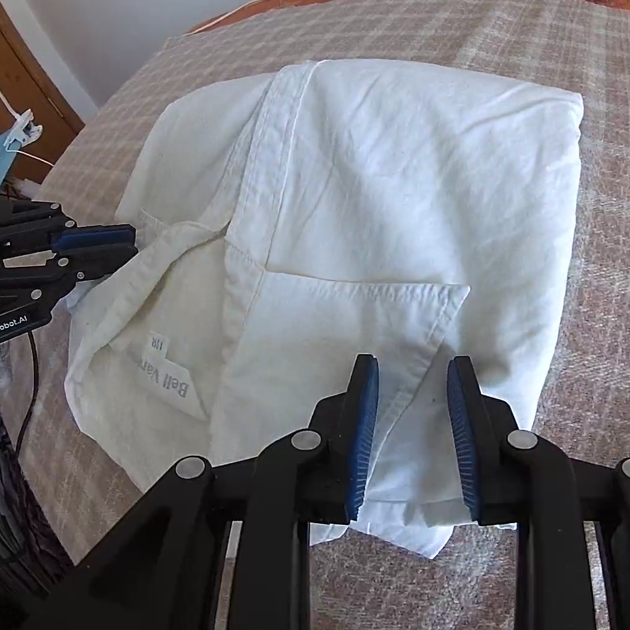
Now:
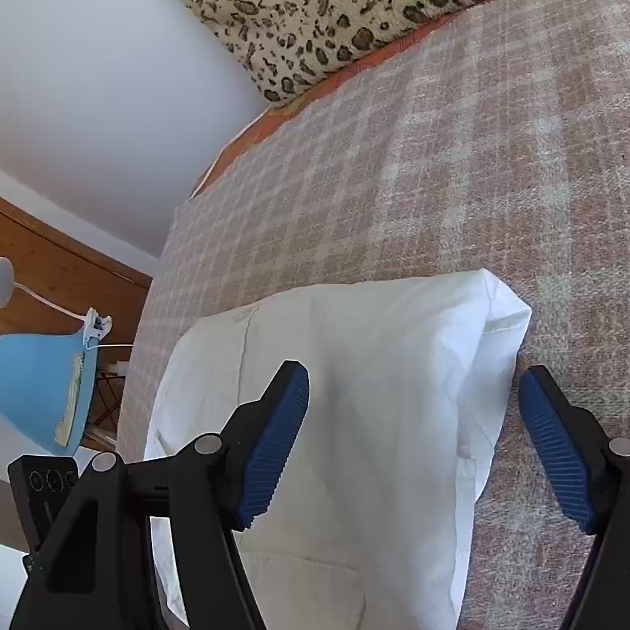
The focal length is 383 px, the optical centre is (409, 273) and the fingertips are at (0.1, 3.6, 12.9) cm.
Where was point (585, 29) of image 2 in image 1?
out of view
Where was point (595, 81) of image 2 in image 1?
out of view
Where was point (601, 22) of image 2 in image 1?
out of view
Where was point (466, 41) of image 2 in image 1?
[542, 9]
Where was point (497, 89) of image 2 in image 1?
[563, 42]
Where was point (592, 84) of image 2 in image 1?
out of view
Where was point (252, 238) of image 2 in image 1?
[291, 60]
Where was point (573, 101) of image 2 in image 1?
[616, 70]
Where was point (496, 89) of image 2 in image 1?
[562, 42]
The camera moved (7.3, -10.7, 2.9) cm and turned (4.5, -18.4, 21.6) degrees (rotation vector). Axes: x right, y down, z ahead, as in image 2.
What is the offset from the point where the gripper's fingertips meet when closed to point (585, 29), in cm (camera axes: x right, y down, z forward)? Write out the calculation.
In image 1: out of view, so can't triangulate
Estimated depth ≈ 16.0 cm
Right of the camera ≈ 9.5 cm
Down from the camera ≈ -13.2 cm
From the fingertips = (right, down, depth) - fingertips = (9.5, -13.2, 16.0) - (0.1, 3.6, 12.9) = (9.4, -16.8, 3.1) cm
Would the fingertips close on that exact spot? no
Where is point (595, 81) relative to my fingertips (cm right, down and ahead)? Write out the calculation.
In image 1: out of view, so can't triangulate
Estimated depth ≈ 14.5 cm
Right of the camera ≈ 8.6 cm
Down from the camera ≈ -8.9 cm
From the fingertips = (right, down, depth) - fingertips = (8.6, -8.9, 14.5) - (0.1, 3.6, 12.9) = (8.5, -12.5, 1.6) cm
Would the fingertips close on that exact spot? no
